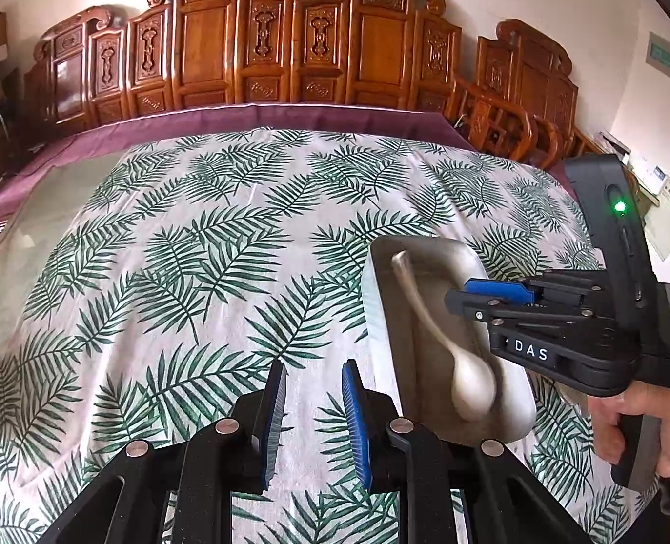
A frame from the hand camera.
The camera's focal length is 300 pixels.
Compute the norm of the vector from the leaf-pattern tablecloth at (x=179, y=275) to the surface at (x=284, y=184).
A) 211 millimetres
B) 362 millimetres
C) 624 millimetres
Answer:
A) 211 millimetres
What's the distance to the leaf-pattern tablecloth at (x=179, y=275) from the camera position?
A) 173 millimetres
B) 299 millimetres
C) 100 millimetres
Answer:
B) 299 millimetres
how far is the surface at (x=463, y=198) from the surface at (x=154, y=406) in real life
A) 520 millimetres
B) 348 millimetres
C) 233 millimetres
D) 156 millimetres
Answer:
A) 520 millimetres
is the surface at (x=463, y=198) nearer to camera compared to the surface at (x=193, y=187)
A) Yes
B) No
Answer:
B) No
Distance of the surface at (x=154, y=406) from the lens?
A) 109 millimetres
B) 203 millimetres
Answer:
B) 203 millimetres
What is the true 3D distance from the surface at (x=313, y=342) to the surface at (x=193, y=187)?
A) 80 millimetres
B) 616 millimetres
C) 158 millimetres
D) 312 millimetres
Answer:
D) 312 millimetres
